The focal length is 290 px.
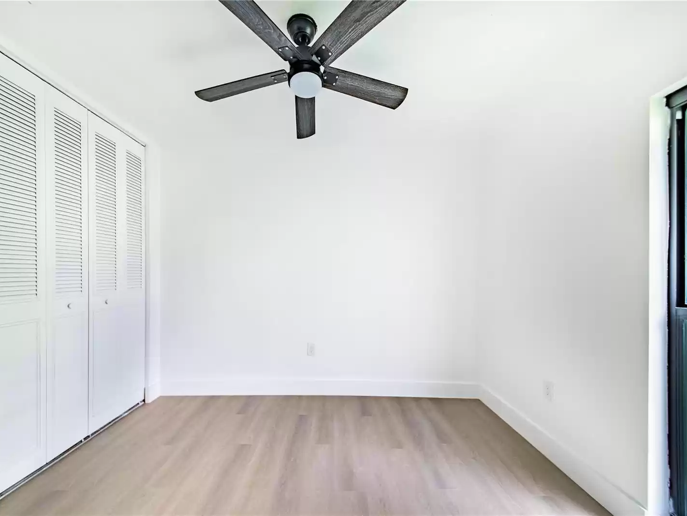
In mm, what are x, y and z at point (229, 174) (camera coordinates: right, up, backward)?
(-1049, 768, -2622)

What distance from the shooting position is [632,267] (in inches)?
51.3

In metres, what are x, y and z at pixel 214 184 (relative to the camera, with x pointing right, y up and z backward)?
(-1.19, 0.67, -2.62)

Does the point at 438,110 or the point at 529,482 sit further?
the point at 438,110

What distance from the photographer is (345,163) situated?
2641 millimetres

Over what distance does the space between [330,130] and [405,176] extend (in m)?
0.78

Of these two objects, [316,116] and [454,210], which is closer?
[316,116]

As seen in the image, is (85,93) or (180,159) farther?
(180,159)

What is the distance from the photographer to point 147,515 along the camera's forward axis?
1301 mm

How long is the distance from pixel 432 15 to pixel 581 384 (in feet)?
6.53

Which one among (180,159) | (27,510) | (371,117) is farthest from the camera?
(180,159)

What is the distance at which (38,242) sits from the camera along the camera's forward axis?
5.20ft

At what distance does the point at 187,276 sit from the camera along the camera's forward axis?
261 centimetres

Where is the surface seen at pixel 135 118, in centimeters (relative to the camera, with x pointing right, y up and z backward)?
(-158, 106, -216)

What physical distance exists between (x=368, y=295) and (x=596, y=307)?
5.19 ft

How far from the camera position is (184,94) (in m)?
1.88

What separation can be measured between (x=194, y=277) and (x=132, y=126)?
131 cm

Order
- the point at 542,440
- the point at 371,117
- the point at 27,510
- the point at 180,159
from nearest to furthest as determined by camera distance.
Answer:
the point at 27,510
the point at 542,440
the point at 371,117
the point at 180,159

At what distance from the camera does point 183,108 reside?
6.69 ft

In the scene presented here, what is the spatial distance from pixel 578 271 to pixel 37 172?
119 inches

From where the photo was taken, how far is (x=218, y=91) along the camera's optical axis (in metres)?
1.49

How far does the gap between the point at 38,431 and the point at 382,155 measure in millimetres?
2981

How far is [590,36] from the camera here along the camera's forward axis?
1454 mm
